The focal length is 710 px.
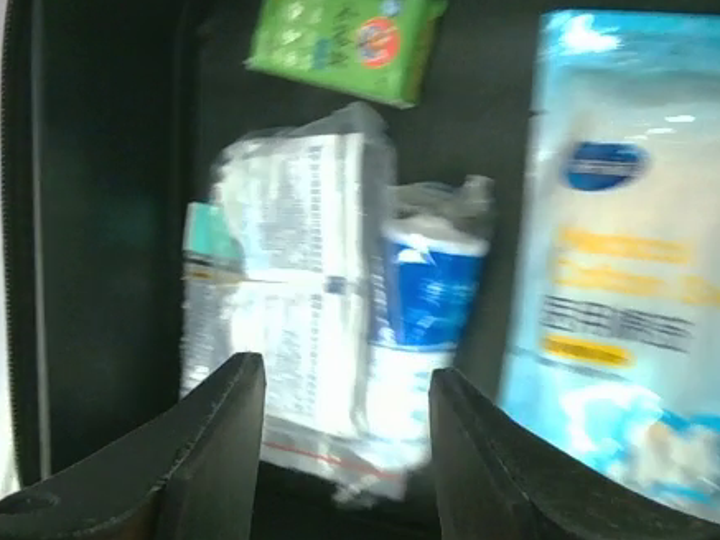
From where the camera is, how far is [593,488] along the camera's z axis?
8.3 cm

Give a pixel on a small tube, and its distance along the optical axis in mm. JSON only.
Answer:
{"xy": [427, 313], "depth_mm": 227}

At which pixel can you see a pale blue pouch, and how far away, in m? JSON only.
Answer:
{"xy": [659, 246], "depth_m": 0.212}

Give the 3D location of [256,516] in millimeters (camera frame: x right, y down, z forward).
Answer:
(-38, 90, 255)

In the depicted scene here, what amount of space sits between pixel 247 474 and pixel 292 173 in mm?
131

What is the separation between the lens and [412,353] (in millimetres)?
230

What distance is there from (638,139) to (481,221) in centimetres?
5.3

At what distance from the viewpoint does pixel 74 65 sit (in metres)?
0.223

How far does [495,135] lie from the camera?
23.9 centimetres

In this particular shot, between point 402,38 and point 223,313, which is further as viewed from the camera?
point 223,313

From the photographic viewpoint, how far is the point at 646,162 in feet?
0.698

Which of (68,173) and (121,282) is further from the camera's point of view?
(121,282)

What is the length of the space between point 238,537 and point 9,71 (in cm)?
16.1

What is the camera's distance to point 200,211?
28.0 centimetres

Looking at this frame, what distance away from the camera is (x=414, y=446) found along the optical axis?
239mm

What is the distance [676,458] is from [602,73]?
4.66 inches

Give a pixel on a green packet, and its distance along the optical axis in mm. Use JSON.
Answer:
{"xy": [345, 32], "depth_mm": 234}

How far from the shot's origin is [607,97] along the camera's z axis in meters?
0.218

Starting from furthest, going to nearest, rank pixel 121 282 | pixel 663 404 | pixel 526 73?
pixel 121 282
pixel 526 73
pixel 663 404

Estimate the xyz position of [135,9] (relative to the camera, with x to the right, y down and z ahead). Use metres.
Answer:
(-0.077, -0.089, 0.243)
